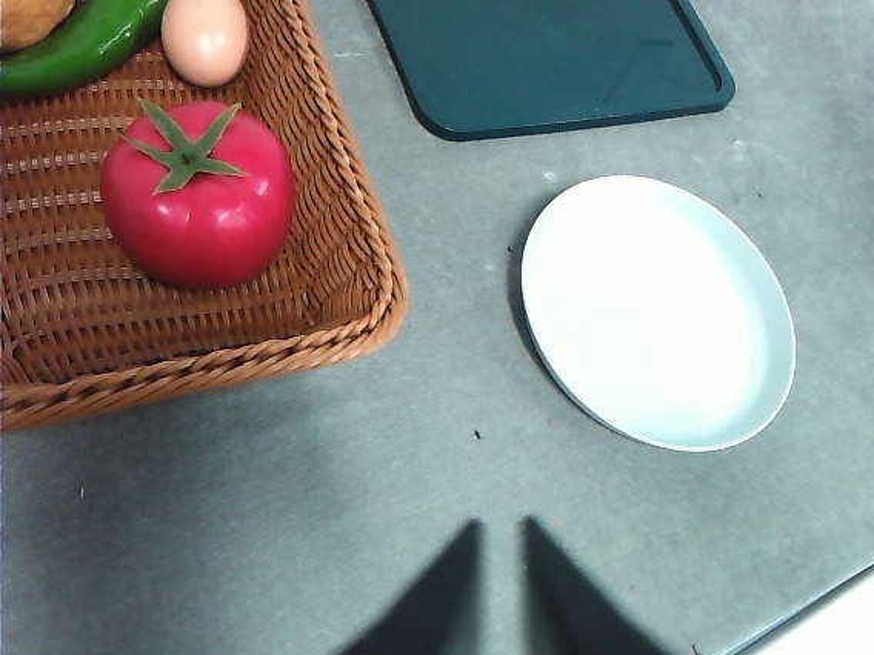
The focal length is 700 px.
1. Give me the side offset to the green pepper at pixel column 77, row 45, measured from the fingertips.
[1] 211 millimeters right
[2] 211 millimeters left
[2]
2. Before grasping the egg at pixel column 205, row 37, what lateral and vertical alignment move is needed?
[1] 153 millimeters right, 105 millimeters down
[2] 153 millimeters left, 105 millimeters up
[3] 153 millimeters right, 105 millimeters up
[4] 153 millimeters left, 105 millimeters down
[2]
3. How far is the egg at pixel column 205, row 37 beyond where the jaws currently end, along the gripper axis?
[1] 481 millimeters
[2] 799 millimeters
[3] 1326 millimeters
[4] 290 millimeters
[4]
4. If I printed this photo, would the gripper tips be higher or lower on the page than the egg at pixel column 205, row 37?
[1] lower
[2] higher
[1]
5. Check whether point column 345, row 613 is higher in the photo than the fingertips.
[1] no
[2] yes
[1]
